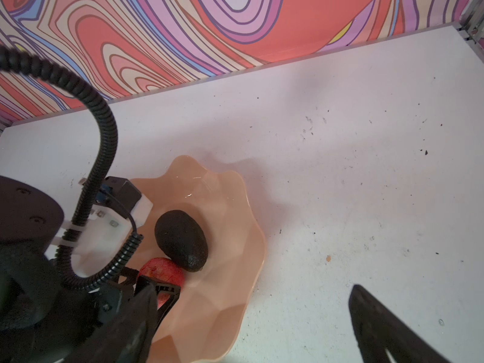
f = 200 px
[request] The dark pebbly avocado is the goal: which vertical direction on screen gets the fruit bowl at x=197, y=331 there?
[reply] Up.
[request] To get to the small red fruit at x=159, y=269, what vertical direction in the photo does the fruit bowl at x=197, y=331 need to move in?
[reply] Up.
